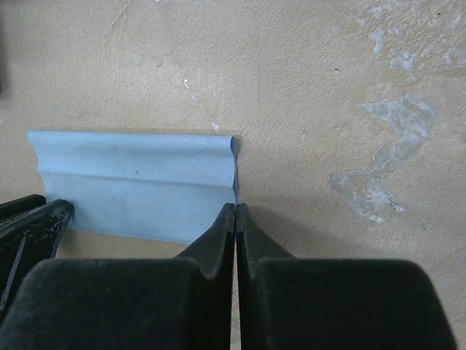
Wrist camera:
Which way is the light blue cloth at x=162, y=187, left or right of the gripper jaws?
left
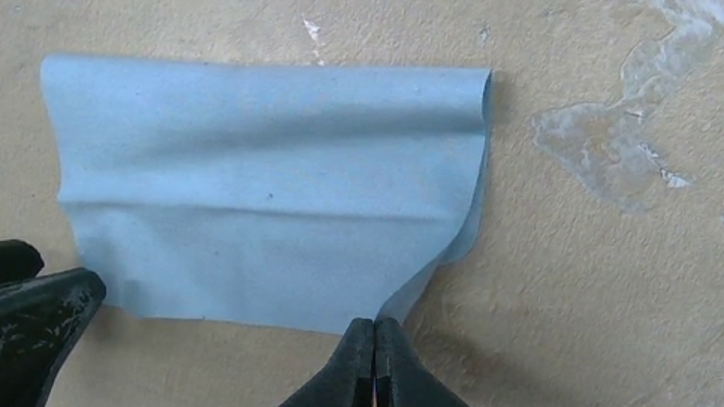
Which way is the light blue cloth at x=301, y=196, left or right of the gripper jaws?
left
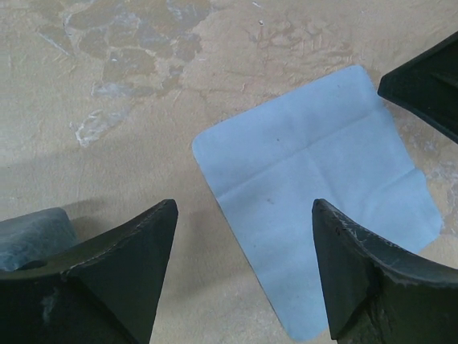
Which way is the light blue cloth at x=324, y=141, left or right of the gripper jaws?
right
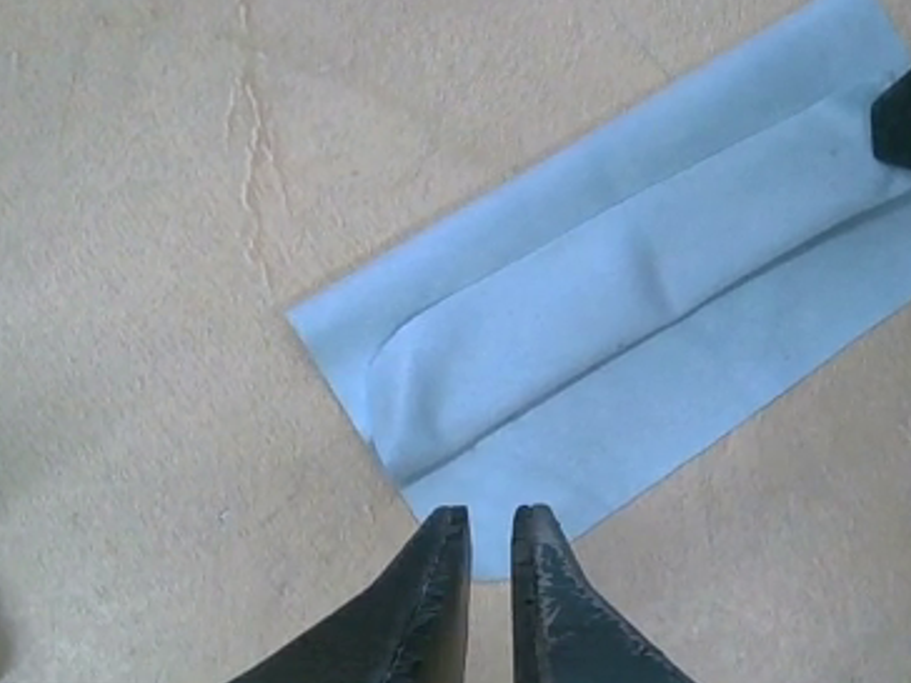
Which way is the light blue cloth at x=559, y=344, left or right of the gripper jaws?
right
